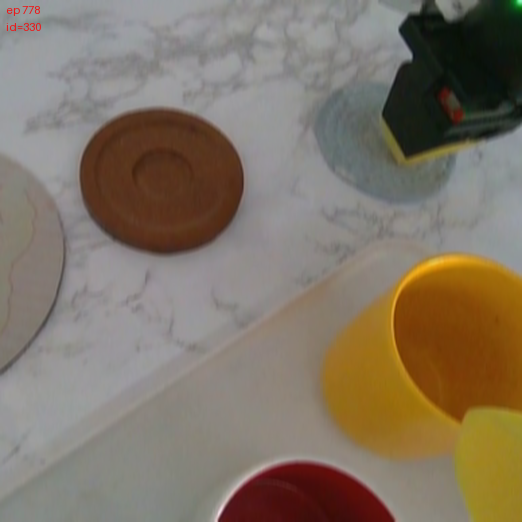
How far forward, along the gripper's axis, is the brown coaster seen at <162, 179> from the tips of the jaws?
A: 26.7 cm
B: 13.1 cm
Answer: A: 26.7 cm
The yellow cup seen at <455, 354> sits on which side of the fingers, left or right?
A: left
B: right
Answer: B: right
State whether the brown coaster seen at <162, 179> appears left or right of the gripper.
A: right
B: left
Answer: B: left
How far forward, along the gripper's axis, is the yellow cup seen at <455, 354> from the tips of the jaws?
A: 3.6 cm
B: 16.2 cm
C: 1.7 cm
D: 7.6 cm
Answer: B: 16.2 cm
